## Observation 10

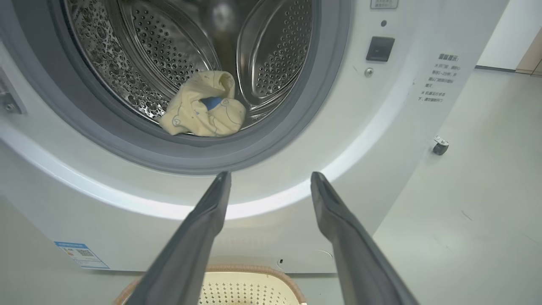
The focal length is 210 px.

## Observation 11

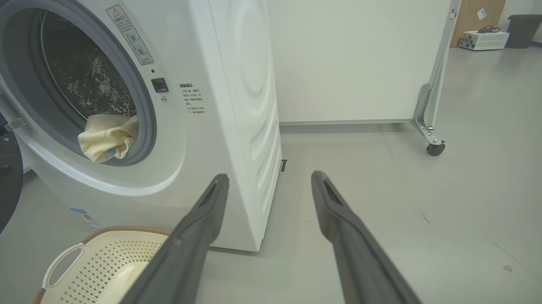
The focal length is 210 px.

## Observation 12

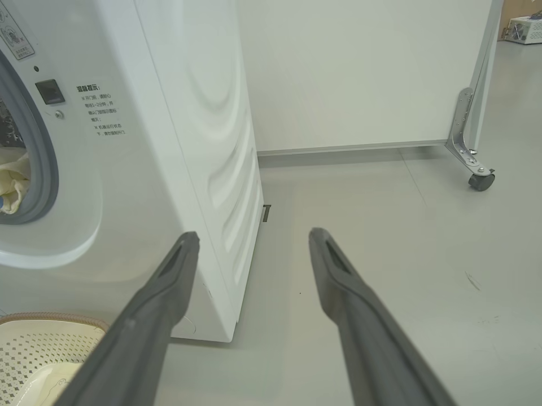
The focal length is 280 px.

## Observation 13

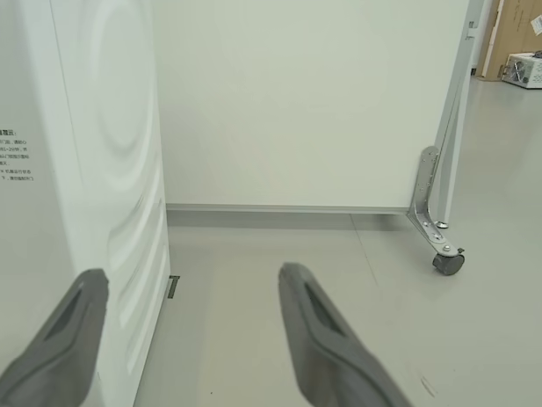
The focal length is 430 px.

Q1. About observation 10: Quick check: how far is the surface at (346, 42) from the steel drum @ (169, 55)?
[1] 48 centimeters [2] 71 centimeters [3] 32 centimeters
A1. 1

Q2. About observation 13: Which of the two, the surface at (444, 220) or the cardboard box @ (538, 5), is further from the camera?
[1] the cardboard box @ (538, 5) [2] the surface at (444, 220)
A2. 1

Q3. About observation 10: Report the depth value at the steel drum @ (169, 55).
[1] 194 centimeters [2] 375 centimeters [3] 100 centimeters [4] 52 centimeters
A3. 4

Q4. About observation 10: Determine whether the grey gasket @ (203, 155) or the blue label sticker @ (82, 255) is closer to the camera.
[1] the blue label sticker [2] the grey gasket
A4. 2

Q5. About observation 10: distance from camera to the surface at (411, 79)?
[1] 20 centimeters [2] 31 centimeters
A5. 1

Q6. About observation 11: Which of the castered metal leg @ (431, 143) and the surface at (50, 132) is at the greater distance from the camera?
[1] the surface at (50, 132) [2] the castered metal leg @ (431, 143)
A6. 2

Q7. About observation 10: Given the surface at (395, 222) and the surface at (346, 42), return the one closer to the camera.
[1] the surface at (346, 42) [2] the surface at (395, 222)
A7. 1

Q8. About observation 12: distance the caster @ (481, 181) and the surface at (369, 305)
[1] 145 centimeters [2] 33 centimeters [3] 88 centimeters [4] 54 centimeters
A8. 3

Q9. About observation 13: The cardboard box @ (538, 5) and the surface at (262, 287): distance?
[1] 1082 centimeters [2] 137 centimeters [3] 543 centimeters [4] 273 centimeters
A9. 4

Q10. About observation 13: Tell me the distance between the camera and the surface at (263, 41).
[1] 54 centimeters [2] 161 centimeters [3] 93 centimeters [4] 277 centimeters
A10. 3

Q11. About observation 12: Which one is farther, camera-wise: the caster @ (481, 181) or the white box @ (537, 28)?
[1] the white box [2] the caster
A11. 1

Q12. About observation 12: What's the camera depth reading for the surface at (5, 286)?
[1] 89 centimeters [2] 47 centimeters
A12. 2

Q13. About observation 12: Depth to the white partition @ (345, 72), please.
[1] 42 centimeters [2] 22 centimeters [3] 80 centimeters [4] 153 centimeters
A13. 3

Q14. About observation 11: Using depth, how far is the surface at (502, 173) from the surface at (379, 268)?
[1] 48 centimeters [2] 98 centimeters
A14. 2

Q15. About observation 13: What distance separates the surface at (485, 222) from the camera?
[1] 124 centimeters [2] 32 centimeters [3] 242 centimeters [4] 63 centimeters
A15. 1

